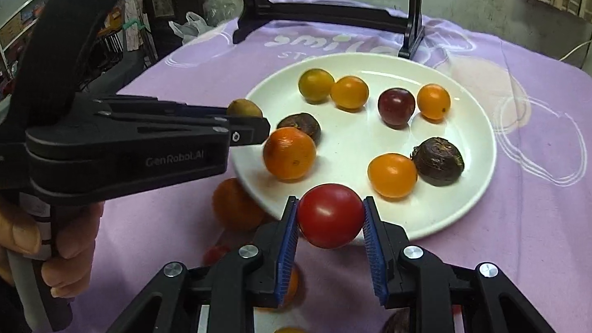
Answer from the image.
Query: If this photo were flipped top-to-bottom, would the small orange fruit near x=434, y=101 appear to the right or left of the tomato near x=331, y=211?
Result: right
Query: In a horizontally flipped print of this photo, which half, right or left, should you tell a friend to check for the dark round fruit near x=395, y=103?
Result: left
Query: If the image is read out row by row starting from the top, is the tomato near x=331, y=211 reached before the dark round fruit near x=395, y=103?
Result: no
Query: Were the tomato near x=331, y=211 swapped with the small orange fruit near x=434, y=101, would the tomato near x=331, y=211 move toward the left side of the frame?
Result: no
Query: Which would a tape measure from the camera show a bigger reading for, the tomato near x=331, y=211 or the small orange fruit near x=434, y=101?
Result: the small orange fruit
